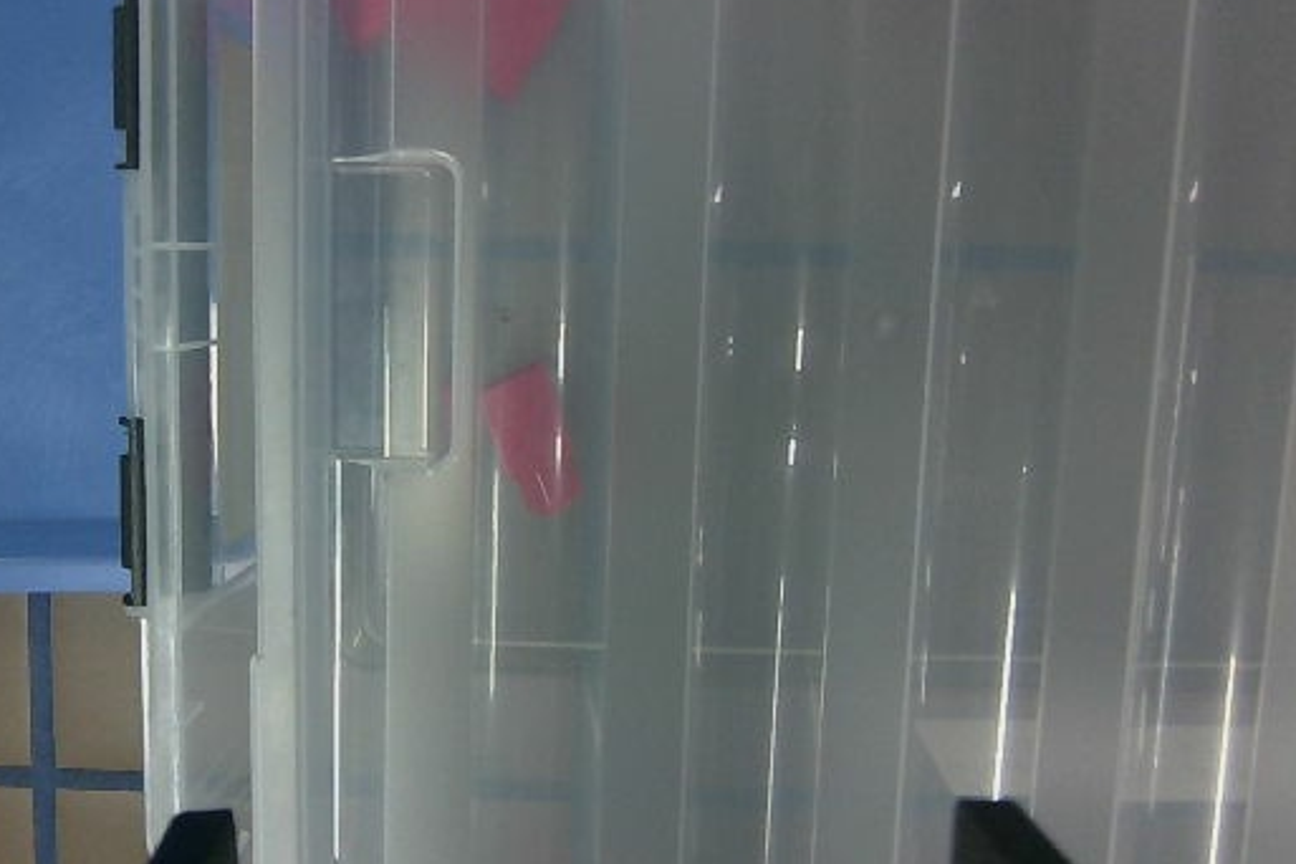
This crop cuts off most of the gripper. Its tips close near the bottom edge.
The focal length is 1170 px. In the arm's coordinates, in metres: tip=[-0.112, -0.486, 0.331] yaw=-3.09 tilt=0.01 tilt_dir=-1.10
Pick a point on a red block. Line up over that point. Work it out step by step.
Red block: pixel (549, 486)
Where the gripper would land: (537, 468)
Offset right in the image ~ -0.001 m
Offset up in the image ~ 0.032 m
Image right, in the arm's axes = (cos(yaw), sin(yaw)) = (cos(-3.09), sin(-3.09)) = (-0.999, -0.052)
Image up, in the arm's axes = (-sin(yaw), cos(yaw)) = (0.052, -0.999)
Move = offset right * image right + offset up * image up = -0.001 * (-0.999, -0.052) + 0.032 * (0.052, -0.999) = (0.003, -0.032) m
New position = tip + move = (-0.112, -0.486) + (0.003, -0.032) = (-0.109, -0.518) m
Distance to move = sqrt(0.003**2 + (-0.032)**2) = 0.032 m
Lined up to begin with (within 0.02 m)? 0.032 >= 0.02, so no
